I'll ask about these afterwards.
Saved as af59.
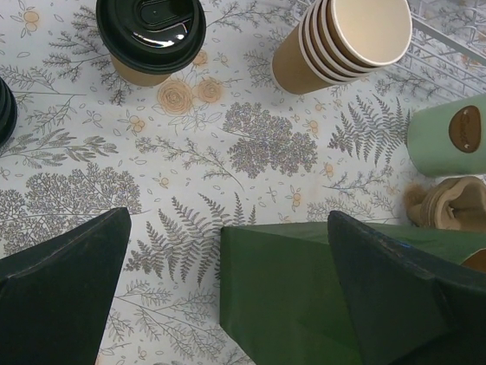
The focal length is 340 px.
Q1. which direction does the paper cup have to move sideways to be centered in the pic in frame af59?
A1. left

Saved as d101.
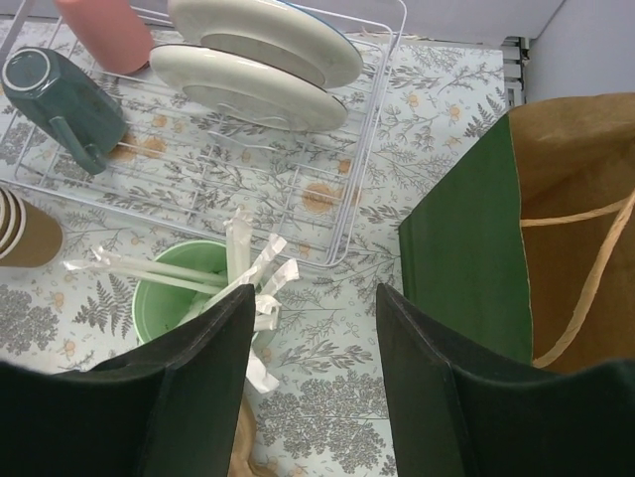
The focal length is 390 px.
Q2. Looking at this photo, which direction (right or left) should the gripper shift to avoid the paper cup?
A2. right

